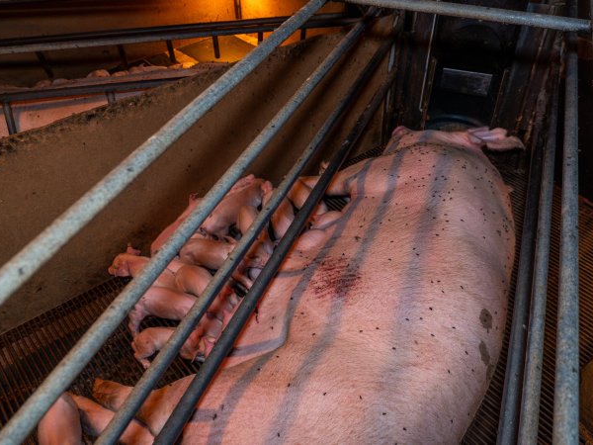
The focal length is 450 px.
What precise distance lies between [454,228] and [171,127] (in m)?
1.40

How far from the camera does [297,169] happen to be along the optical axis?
6.86ft

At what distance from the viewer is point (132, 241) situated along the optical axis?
282cm

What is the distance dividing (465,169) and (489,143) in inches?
26.7

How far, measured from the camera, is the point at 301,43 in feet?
10.0

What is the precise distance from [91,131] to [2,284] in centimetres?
173

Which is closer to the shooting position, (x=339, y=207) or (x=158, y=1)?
(x=339, y=207)

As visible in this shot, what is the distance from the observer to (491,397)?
2008mm

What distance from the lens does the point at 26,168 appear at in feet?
7.14

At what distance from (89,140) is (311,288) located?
4.49 ft

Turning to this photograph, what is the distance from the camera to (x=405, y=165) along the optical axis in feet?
8.18

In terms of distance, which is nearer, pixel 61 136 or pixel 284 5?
pixel 61 136

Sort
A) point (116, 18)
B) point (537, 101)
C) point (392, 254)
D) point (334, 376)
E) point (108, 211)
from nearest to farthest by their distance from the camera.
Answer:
point (334, 376) → point (392, 254) → point (108, 211) → point (537, 101) → point (116, 18)

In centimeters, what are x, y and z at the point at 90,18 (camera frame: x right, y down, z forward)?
(-234, -232, 520)

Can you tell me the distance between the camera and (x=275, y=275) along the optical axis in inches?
84.9

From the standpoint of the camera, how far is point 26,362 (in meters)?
2.34

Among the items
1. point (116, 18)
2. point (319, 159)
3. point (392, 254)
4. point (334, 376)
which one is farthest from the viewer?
point (116, 18)

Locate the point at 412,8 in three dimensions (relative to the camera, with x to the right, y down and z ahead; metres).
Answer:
(0.51, -0.94, 1.96)

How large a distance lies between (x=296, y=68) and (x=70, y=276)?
195 centimetres

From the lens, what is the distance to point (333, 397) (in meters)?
1.55

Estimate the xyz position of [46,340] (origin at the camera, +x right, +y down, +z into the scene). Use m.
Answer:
(-1.32, 0.63, 2.43)

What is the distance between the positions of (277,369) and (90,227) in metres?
1.45

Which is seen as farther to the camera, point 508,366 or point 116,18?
point 116,18
